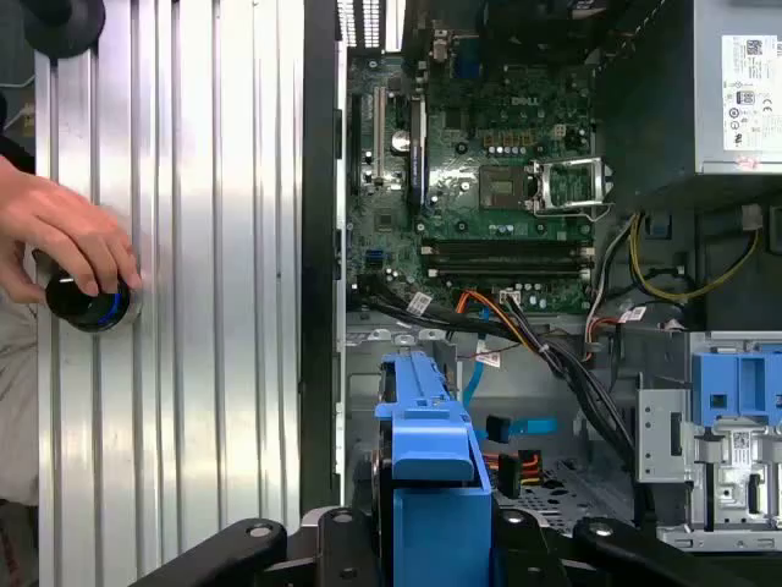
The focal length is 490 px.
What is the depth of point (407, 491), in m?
0.107
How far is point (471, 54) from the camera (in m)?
0.442
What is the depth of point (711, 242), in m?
0.453
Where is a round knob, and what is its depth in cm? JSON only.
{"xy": [91, 314], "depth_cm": 42.6}
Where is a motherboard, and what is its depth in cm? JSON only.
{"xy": [446, 135], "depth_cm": 46.1}
